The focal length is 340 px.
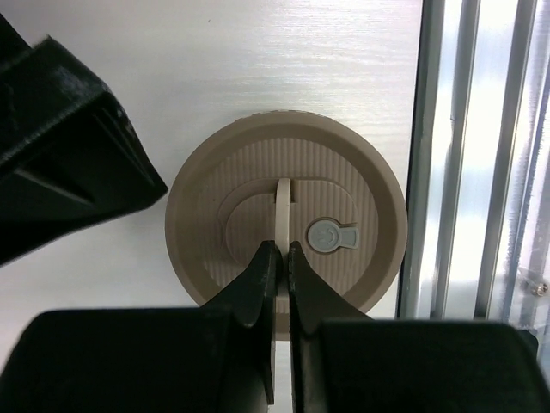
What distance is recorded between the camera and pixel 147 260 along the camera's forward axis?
0.628 feet

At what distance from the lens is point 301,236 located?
160 mm

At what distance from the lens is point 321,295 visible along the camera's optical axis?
87mm

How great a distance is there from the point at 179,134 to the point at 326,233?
92 millimetres

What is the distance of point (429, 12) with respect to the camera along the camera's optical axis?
0.17 meters

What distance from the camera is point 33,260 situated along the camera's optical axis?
18.7 cm

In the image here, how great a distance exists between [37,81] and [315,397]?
3.14 inches

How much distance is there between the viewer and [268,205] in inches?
6.18

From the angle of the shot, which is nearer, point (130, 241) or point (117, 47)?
point (117, 47)

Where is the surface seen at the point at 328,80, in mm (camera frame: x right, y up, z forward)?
(26, 66, 175)

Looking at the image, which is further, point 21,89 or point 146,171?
point 146,171

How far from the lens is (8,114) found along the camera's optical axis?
67mm

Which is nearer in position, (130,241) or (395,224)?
(395,224)

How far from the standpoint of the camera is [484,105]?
0.18m

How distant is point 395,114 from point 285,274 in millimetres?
122

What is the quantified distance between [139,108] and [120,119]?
0.10m

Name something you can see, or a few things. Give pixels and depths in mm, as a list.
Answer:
- aluminium rail (481,172): 192 mm
- round beige lunch box lid (344,284): 169 mm

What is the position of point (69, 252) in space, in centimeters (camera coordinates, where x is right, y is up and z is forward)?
(-11.8, -2.6, 18.7)
